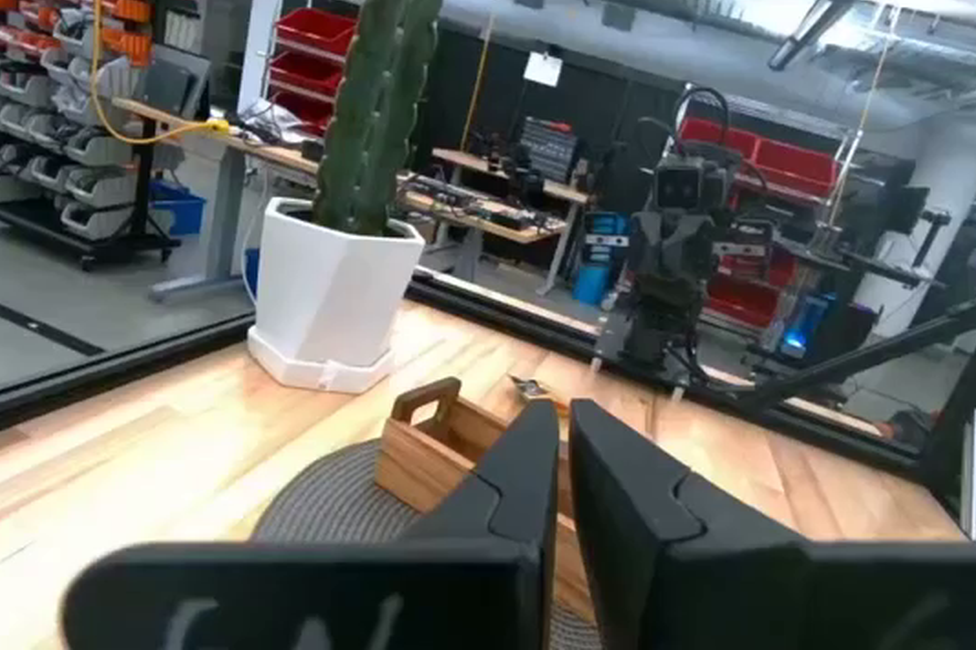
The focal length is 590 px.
Q: When listing objects in order starting from the image's left edge, does the green cactus come before or after the gripper?
a. before b. after
A: a
Q: Which direction in the camera image, left or right, would you advise sending the gripper so it ends up nearer the green cactus?
a. left b. right
A: a
